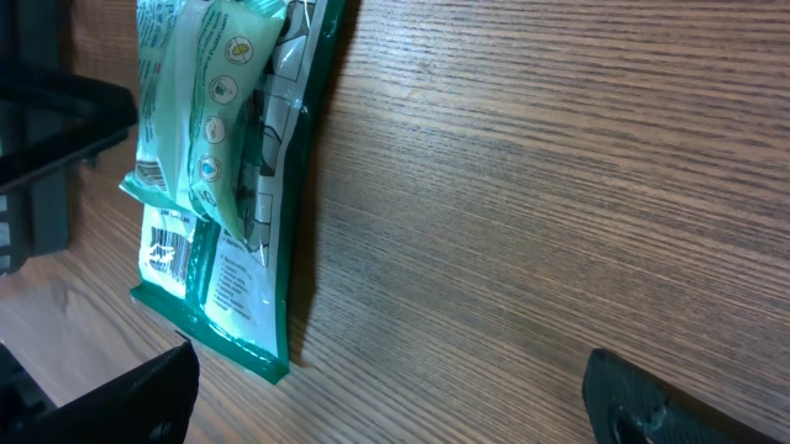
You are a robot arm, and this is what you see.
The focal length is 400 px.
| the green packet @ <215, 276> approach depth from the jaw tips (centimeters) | 13.6 |
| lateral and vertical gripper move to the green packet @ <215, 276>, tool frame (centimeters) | left: 10.9 / down: 6.2 |
